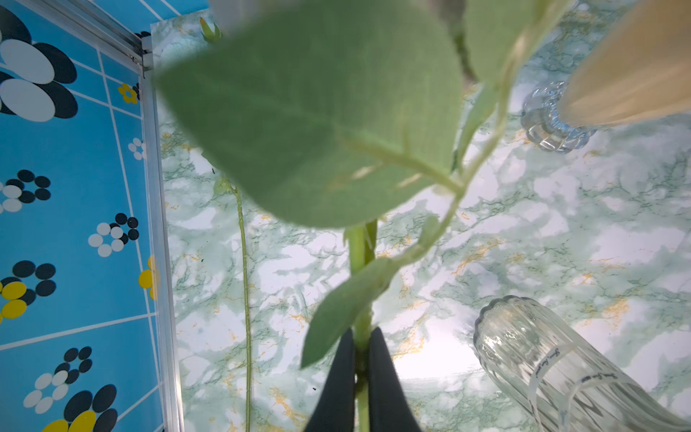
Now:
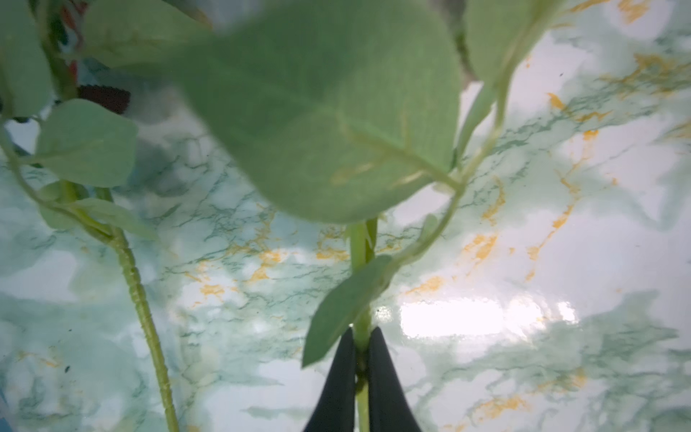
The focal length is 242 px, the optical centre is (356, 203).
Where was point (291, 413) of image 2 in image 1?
[289, 273]
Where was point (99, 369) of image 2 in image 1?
[212, 259]
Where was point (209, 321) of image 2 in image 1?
[258, 232]
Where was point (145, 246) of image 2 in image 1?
[238, 203]
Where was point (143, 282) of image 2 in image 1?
[235, 218]
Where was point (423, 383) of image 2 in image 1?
[343, 252]
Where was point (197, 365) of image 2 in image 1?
[252, 253]
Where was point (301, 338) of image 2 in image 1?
[294, 236]
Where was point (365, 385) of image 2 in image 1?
on the gripper
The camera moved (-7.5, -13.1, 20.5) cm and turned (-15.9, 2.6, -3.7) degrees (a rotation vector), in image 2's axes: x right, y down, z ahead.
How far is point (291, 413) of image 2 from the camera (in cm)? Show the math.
In image 1: (289, 273)
Lens distortion: small, but non-square pixels can throw off triangulation
Depth by eye ≈ 14.8 cm
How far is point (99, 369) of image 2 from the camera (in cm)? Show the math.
In image 1: (212, 259)
Lens distortion: small, but non-square pixels can throw off triangulation
Depth by eye ≈ 14.8 cm
